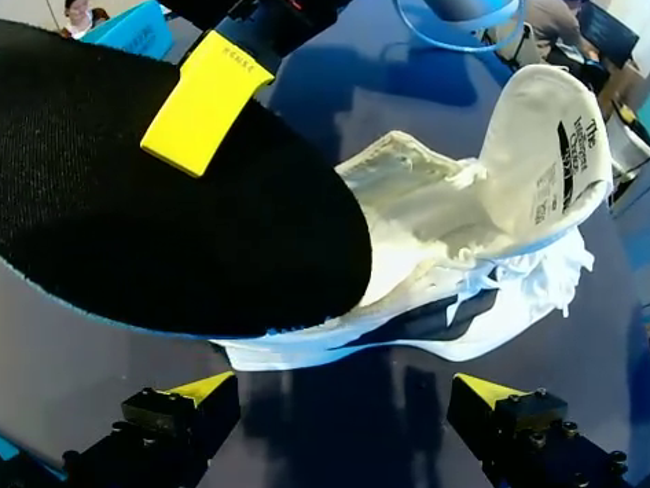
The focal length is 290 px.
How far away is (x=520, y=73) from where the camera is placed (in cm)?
7.3

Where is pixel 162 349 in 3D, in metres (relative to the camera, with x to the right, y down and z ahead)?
(-0.130, 0.080, 0.193)

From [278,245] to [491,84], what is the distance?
0.444 m

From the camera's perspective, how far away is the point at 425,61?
36.6 centimetres

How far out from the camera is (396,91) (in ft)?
1.053

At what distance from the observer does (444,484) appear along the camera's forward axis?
13.9 cm

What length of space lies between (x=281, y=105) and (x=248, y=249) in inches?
11.30

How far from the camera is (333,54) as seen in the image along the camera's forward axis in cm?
37.3

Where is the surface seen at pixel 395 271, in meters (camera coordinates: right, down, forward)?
(0.047, 0.018, 0.191)

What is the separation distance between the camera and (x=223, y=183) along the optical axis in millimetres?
77

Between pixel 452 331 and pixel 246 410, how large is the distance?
146 millimetres

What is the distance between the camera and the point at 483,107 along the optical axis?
310 millimetres

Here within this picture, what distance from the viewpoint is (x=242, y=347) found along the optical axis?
0.171 meters

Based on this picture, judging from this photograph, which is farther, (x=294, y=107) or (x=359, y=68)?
(x=359, y=68)

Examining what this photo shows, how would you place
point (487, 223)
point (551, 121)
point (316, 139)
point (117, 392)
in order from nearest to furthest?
point (551, 121) < point (487, 223) < point (117, 392) < point (316, 139)

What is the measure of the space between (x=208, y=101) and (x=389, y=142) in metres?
0.075

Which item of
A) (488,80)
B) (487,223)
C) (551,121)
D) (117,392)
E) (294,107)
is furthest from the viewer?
(488,80)

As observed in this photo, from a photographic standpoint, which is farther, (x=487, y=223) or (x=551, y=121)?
(x=487, y=223)

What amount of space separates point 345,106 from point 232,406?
1.016 feet

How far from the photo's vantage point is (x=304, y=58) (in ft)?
1.207

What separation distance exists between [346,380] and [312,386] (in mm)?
24

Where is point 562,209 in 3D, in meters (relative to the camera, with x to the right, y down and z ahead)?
(0.077, -0.013, 0.072)
